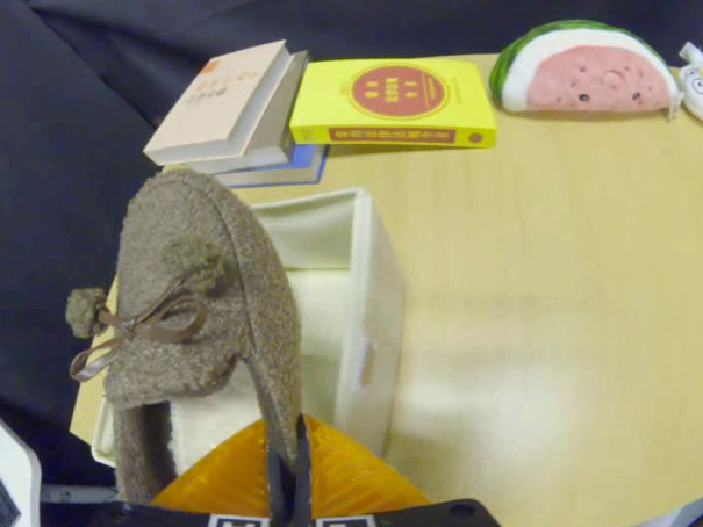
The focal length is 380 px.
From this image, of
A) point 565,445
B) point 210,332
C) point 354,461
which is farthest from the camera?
point 565,445

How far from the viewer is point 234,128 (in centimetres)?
43.2

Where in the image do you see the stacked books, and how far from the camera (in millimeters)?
(232, 110), 447 millimeters

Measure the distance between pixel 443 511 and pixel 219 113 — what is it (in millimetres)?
531

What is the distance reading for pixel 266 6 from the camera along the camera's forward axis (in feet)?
1.864

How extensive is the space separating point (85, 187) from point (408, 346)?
87.1 cm

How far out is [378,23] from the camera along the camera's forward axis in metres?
0.600

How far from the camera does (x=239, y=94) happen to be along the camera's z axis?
46.4 cm

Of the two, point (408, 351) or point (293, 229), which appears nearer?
point (293, 229)

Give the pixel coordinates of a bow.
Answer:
[198,302]

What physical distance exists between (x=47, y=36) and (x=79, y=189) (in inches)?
19.41

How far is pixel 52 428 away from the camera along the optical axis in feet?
2.273

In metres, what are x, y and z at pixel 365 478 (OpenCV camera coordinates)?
(0.007, 0.074, 0.095)

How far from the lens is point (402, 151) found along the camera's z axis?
493 millimetres

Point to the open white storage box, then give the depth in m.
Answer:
(360,290), 0.231 m

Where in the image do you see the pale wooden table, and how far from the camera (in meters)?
(593, 290), 0.339 meters

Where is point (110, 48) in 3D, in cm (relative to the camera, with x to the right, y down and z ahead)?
(-56.7, -61.0, 62.2)

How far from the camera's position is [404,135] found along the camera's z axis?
455mm

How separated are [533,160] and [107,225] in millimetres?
963

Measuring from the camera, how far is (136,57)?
664mm

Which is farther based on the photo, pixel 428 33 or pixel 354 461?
pixel 428 33
